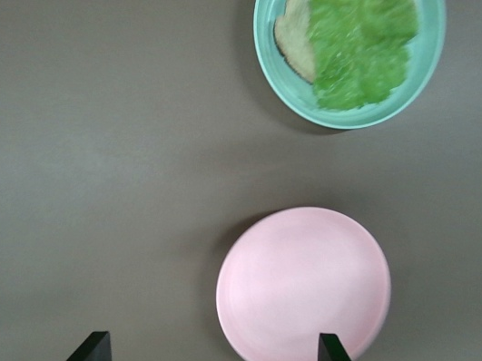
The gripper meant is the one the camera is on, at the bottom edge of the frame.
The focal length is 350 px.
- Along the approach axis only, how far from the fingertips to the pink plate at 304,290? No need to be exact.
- Approximately 254 mm.
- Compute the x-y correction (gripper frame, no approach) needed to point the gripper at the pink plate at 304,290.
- Right: 92 mm; down: 43 mm.
